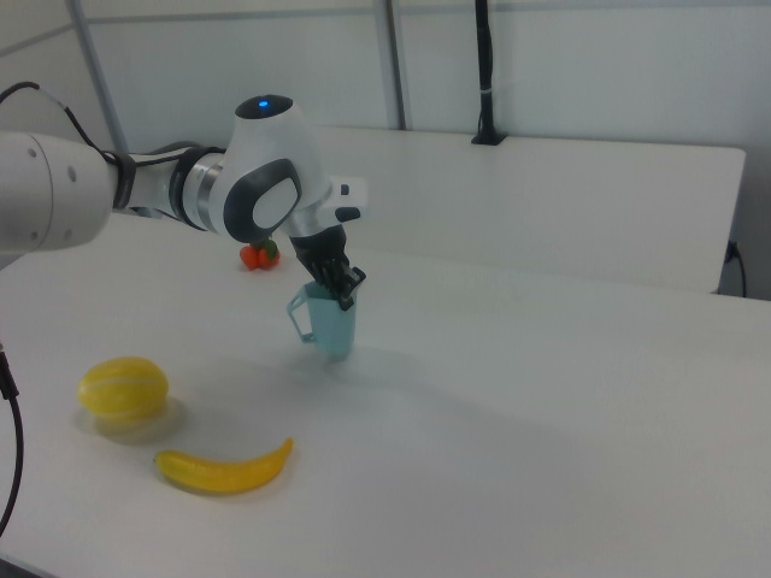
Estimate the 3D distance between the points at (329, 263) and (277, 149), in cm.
21.2
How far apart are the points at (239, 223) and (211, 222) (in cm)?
3.8
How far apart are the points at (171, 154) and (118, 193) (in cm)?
9.1
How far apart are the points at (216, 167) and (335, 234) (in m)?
0.201
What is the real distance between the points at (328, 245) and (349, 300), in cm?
13.5
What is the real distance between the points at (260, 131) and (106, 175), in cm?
20.9
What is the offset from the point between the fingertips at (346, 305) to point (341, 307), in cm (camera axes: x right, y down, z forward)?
-0.7, 0.3, -1.3
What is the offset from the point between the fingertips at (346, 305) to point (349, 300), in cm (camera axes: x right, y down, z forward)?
0.7, -0.8, -2.2
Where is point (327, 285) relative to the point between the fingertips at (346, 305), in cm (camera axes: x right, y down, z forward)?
-2.7, -2.9, -3.4
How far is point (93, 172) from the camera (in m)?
0.667
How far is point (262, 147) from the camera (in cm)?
84.2
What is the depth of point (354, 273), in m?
1.016
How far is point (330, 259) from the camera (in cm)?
99.9
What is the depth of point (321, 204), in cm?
93.2
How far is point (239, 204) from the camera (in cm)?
82.4
